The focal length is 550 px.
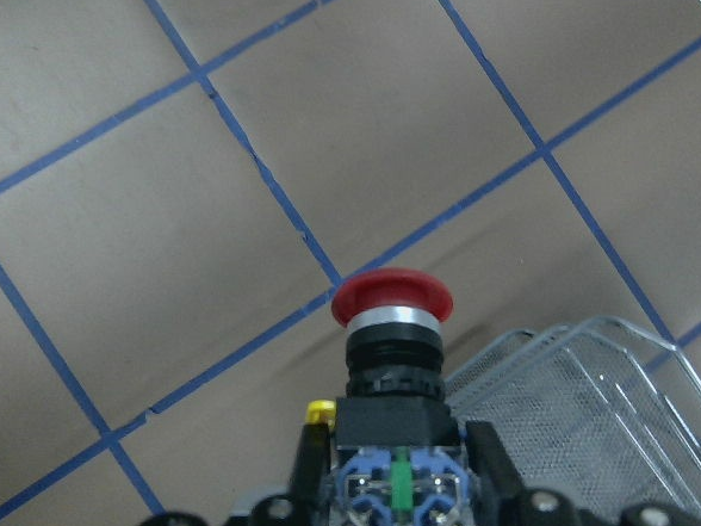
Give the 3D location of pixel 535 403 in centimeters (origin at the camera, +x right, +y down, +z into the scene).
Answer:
(17.1, 13.0, 51.1)

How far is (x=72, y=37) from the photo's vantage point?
49.9 cm

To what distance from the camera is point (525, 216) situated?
1.745 feet

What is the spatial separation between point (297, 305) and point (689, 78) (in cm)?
45.9

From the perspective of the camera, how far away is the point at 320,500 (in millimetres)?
127

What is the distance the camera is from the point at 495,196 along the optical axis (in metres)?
0.530

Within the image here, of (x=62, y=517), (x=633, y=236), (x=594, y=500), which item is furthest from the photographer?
(x=633, y=236)

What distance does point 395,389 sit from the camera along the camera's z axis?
0.497 feet

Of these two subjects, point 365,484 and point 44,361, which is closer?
point 365,484

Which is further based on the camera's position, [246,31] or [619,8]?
[619,8]

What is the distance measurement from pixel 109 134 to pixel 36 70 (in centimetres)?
8.6

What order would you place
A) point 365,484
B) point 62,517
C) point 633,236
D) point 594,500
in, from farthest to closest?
point 633,236 → point 594,500 → point 62,517 → point 365,484

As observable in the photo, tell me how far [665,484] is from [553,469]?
110mm

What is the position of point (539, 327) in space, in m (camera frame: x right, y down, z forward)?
(0.179, 0.061, 0.526)

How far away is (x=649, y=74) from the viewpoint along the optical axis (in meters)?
0.555

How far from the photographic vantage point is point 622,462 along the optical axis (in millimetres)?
514

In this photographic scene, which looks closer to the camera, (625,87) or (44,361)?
(44,361)

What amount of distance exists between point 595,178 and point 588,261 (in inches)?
3.26

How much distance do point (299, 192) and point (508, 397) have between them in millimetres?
269

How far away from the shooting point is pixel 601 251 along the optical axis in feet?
1.763

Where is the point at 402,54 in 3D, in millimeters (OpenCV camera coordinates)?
(50, -200, 530)

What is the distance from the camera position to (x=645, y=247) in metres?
0.542

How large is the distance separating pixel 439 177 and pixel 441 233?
0.176ft
